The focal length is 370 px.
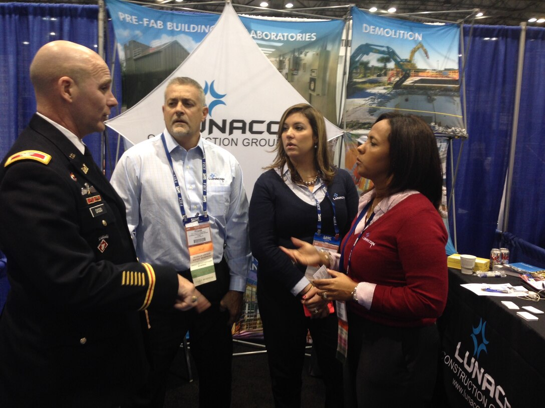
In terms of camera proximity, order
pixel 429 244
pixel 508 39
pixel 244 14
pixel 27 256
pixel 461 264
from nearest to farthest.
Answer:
1. pixel 27 256
2. pixel 429 244
3. pixel 461 264
4. pixel 244 14
5. pixel 508 39

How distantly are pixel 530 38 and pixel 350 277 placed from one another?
331cm

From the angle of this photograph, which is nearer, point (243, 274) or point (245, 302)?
point (243, 274)

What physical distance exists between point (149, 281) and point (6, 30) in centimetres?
305

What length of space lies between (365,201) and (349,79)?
1.53 meters

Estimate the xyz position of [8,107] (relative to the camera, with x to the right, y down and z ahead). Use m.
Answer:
(-2.15, -0.79, 3.00)

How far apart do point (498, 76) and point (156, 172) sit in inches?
128

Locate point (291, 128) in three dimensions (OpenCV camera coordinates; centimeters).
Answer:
(10, -39, 189)

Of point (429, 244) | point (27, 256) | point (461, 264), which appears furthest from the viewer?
point (461, 264)

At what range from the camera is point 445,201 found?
9.74ft

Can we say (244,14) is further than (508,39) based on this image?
No

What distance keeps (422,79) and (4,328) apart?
2888 mm

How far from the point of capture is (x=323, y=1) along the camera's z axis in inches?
354

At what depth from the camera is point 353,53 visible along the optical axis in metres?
2.67

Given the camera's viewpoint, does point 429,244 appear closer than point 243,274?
Yes

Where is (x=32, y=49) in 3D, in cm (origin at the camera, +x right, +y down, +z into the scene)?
(-196, -126, 301)

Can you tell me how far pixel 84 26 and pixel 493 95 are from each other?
364cm

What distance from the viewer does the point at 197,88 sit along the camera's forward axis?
1.85 m

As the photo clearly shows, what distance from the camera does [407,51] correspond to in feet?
9.09

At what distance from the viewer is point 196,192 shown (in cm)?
177

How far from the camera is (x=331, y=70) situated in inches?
106

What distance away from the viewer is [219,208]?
1.81 metres

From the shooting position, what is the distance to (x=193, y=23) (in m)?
2.62
